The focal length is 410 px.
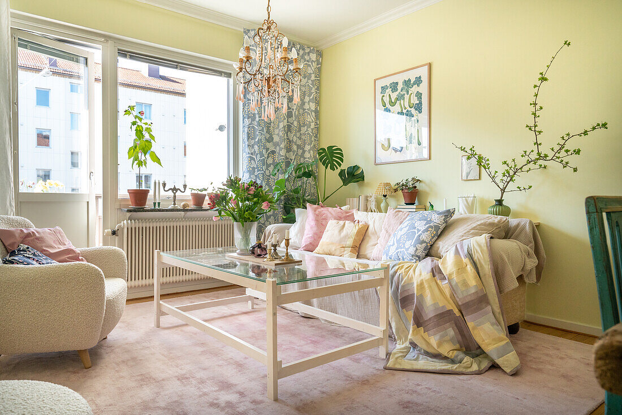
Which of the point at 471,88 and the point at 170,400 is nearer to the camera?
the point at 170,400

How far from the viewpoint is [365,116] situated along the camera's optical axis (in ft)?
14.5

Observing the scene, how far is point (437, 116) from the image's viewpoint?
372 centimetres

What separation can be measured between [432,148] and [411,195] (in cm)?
47

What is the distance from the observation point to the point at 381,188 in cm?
407

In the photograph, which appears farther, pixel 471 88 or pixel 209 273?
pixel 471 88

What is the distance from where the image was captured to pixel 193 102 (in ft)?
14.6

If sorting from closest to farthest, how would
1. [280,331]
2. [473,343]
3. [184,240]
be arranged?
[473,343] → [280,331] → [184,240]

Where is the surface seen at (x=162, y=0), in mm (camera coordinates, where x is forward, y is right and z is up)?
(3881, -1411, 1969)

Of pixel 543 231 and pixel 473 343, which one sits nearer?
pixel 473 343

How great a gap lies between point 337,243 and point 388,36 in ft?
7.43

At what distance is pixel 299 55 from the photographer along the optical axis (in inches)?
187

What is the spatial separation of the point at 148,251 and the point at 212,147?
1.36 metres

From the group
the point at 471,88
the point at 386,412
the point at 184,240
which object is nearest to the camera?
the point at 386,412

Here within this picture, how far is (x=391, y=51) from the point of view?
13.6 ft

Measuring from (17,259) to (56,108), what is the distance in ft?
6.17

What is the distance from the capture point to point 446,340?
7.44 feet

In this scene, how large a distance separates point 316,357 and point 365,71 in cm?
331

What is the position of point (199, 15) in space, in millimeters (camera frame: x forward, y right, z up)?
(4141, -1127, 1947)

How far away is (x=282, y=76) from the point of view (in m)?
2.98

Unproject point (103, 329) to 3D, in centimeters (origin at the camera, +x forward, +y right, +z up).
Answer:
(230, -117, -69)

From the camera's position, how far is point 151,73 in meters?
4.18

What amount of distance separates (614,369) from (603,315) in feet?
1.55
